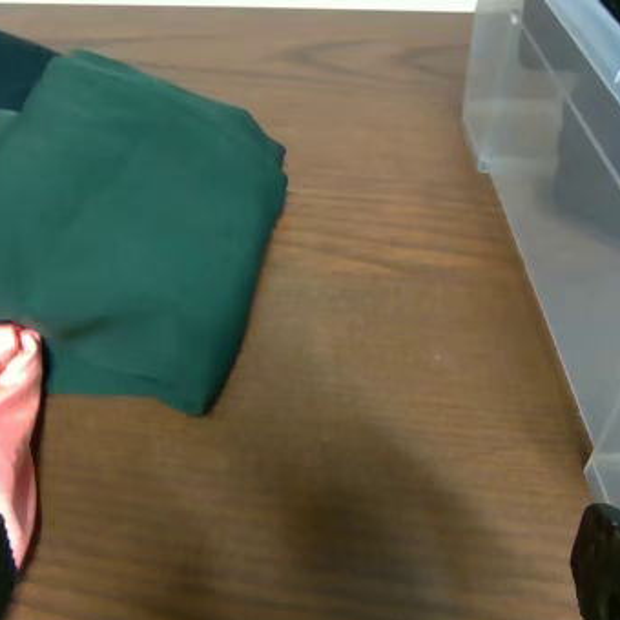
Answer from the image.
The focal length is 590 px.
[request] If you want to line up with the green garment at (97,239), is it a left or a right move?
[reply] Left.
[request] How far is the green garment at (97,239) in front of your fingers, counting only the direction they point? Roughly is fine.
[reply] 0.16 m.
